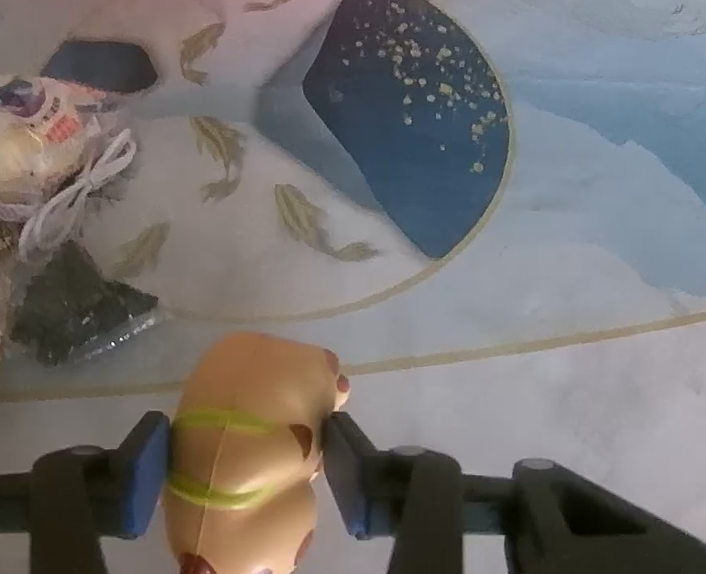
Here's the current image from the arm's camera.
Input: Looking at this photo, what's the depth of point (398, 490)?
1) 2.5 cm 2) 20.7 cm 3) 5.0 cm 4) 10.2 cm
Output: 4)
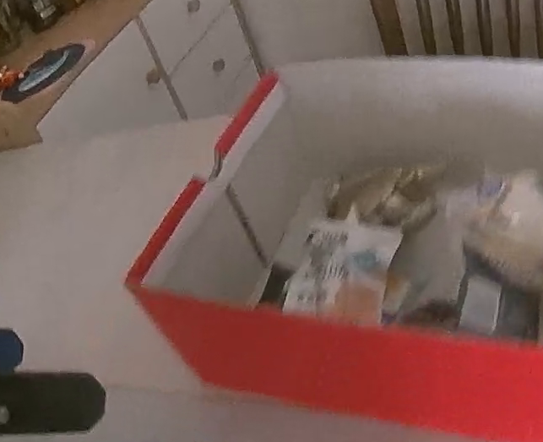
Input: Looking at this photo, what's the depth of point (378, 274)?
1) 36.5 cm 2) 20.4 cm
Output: 1)
